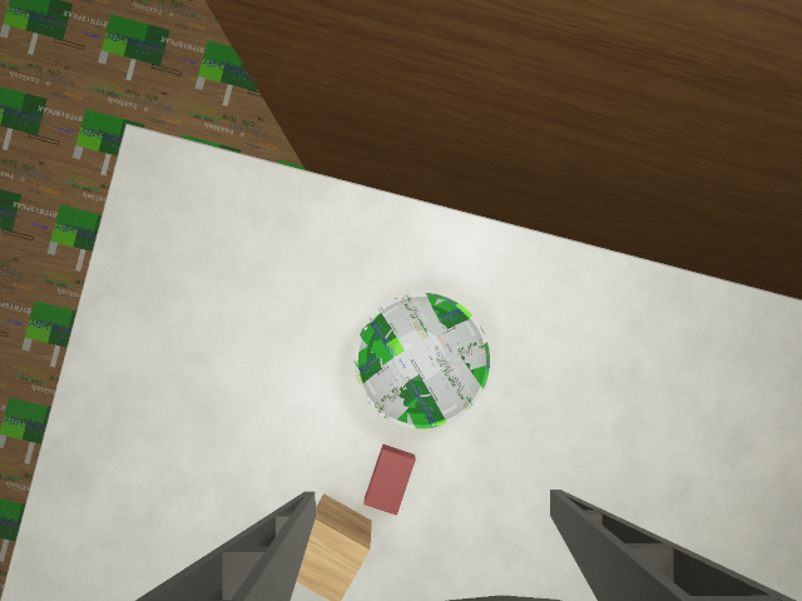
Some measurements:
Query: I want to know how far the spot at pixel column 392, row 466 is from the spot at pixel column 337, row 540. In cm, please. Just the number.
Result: 8.8
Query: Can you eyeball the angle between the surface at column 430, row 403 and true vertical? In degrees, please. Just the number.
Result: 39
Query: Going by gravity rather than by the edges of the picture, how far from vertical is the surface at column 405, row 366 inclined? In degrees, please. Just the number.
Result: 89
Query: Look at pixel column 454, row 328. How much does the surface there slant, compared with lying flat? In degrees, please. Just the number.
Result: 50
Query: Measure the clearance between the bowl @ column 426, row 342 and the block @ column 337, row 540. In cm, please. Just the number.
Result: 11.4
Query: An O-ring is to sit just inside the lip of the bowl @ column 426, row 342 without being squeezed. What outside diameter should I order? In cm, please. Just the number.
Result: 12.7
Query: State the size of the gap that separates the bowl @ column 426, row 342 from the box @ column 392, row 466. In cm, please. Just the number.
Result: 4.6
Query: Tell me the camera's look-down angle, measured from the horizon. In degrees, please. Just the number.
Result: 88
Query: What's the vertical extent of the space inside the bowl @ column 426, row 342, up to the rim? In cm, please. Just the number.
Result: 4.6
